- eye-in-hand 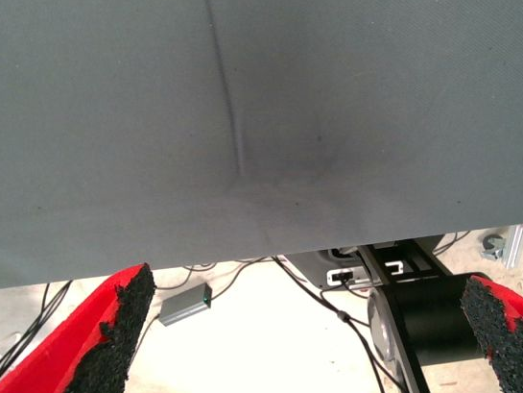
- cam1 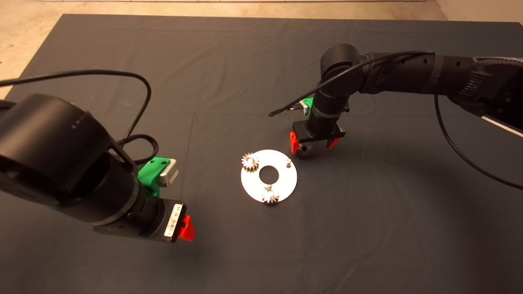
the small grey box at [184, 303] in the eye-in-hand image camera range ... 143 cm
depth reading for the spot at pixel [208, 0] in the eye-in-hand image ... 17 cm
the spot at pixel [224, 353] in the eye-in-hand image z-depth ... 172 cm
